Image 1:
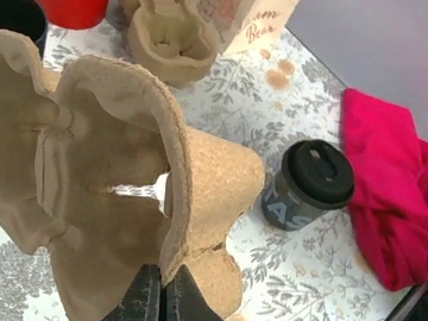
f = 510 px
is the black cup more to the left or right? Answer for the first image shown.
right
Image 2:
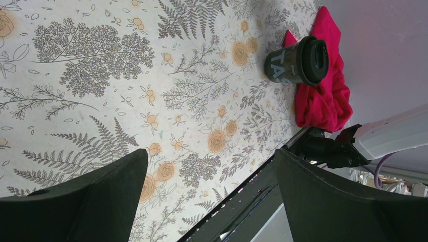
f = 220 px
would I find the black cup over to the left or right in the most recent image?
right
